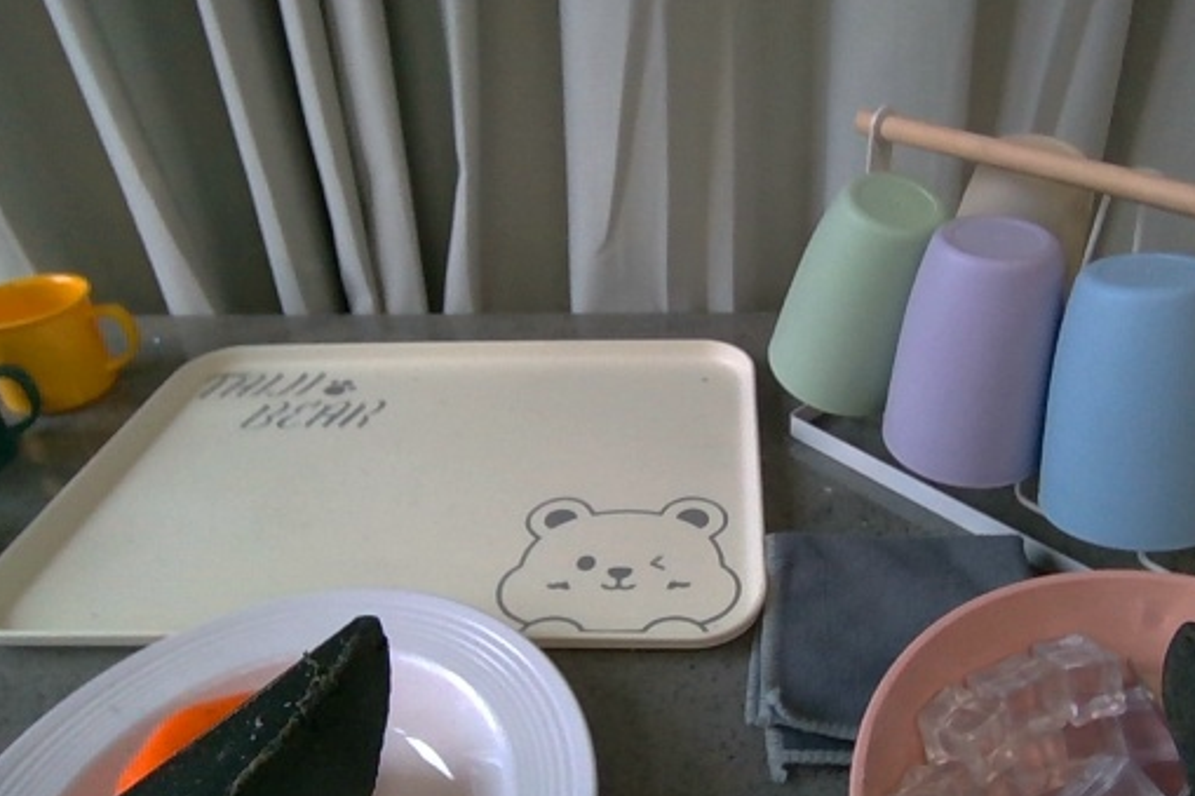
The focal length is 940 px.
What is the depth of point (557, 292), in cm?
71.5
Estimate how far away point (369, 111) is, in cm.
60.6
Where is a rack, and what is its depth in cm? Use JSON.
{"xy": [844, 440], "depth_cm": 53.5}
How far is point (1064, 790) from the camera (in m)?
0.30
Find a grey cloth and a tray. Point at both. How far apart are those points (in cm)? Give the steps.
Grey cloth: pixel (853, 597), depth ≈ 42.3 cm
Tray: pixel (566, 487), depth ≈ 51.7 cm
Difference across the image ≈ 14.9 cm
Depth difference = 51.7 − 42.3 = 9.4 cm
Straight-line distance = √(difference across the image² + depth difference²) = √(14.9² + 9.4²) = 17.6 cm
